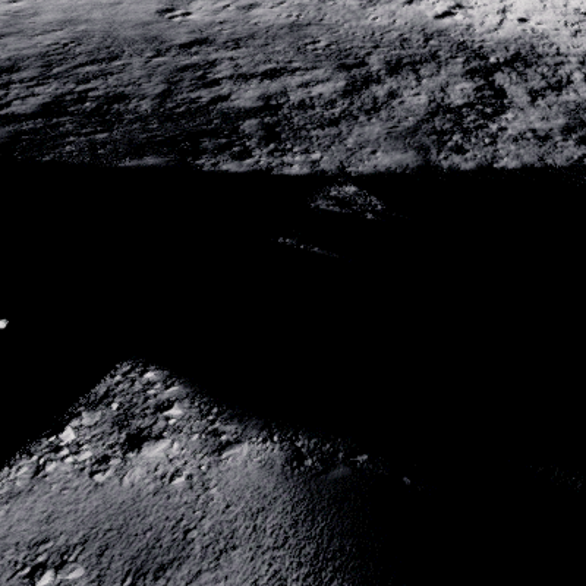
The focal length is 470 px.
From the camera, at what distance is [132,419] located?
1.74 metres

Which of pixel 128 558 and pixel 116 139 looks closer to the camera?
pixel 128 558

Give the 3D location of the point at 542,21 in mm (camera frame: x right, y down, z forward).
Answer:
(10259, -11079, 18066)

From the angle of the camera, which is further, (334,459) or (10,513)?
(334,459)

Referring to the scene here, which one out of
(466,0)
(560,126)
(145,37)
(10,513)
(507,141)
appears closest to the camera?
(10,513)

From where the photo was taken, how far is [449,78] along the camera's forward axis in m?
12.4

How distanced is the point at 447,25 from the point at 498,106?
701cm

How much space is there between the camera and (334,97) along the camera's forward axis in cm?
1089

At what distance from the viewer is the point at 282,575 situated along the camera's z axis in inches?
49.1

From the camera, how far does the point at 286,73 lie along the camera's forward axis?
1179 centimetres

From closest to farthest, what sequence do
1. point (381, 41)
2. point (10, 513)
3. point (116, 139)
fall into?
1. point (10, 513)
2. point (116, 139)
3. point (381, 41)

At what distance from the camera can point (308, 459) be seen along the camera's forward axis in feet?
5.41

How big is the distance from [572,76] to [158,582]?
16640 mm

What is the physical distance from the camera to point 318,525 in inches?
55.1

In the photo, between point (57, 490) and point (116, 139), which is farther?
point (116, 139)

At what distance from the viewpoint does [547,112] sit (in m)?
11.0

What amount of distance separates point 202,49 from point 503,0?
47.6ft

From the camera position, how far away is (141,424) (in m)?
1.72

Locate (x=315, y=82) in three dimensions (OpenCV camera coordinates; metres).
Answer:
(0.64, -5.08, 11.47)

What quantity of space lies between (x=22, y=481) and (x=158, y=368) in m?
0.67

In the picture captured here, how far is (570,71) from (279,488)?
55.1ft

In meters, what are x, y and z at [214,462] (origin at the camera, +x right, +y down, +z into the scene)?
(-0.25, 0.56, 1.59)

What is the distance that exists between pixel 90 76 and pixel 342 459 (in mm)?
11705
